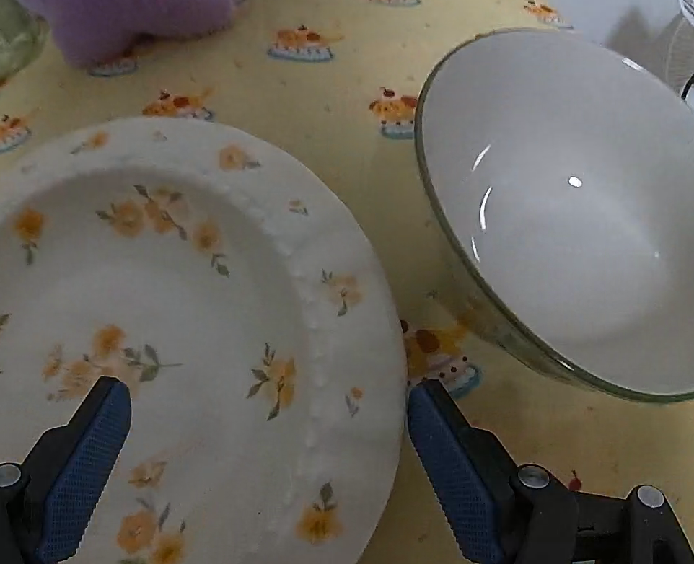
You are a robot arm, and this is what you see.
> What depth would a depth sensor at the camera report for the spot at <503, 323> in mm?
Approximately 95 mm
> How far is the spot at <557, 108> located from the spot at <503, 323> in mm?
Approximately 92 mm
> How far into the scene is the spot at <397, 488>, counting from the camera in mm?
Approximately 136 mm
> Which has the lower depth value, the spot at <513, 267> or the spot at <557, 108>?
The spot at <557, 108>
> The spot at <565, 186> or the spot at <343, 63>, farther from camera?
The spot at <343, 63>
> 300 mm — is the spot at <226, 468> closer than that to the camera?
Yes
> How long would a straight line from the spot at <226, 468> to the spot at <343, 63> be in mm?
Approximately 198 mm
